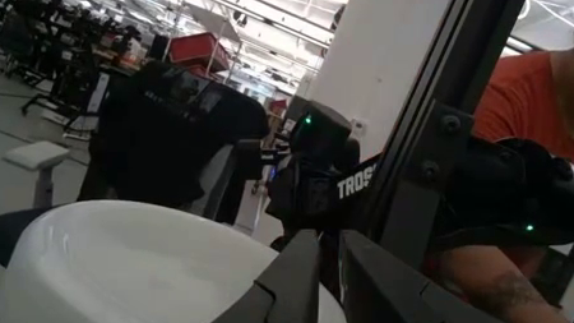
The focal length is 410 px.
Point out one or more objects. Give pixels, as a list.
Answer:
- orange shirt [546, 109]

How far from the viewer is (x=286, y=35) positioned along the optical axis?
4.42 m

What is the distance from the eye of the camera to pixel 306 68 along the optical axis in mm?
4440

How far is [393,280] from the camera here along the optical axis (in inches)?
2.94

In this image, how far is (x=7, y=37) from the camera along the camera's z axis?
159.87 inches

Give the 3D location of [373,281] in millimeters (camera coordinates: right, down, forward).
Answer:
(16, 22, 76)

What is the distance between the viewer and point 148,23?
4414mm

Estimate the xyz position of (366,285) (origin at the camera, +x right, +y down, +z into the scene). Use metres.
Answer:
(0.015, 0.024, 0.079)

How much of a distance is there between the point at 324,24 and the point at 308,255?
15.165ft

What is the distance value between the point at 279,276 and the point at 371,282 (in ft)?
0.06

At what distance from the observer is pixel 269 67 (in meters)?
4.42

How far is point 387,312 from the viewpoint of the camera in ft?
0.22

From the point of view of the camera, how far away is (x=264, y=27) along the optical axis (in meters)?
4.42
